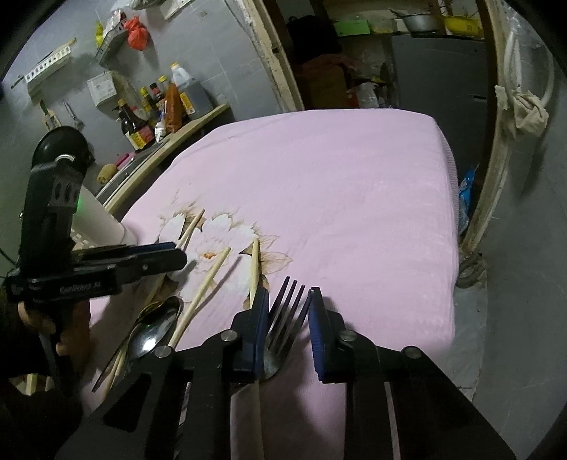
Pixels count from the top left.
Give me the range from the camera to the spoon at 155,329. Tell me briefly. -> The distance from the camera to the spoon at 155,329 is 13.6 centimetres.
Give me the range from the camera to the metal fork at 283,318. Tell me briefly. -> The distance from the camera to the metal fork at 283,318 is 12.5 centimetres.
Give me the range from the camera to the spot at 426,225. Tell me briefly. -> The distance from the camera to the spot at 426,225 is 13.6 centimetres.
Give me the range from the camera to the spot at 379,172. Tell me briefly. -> The distance from the camera to the spot at 379,172 is 18.5 centimetres.
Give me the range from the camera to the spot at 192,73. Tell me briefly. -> The distance from the camera to the spot at 192,73 is 59.0 centimetres.
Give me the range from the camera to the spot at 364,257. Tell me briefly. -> The distance from the camera to the spot at 364,257 is 13.9 centimetres.
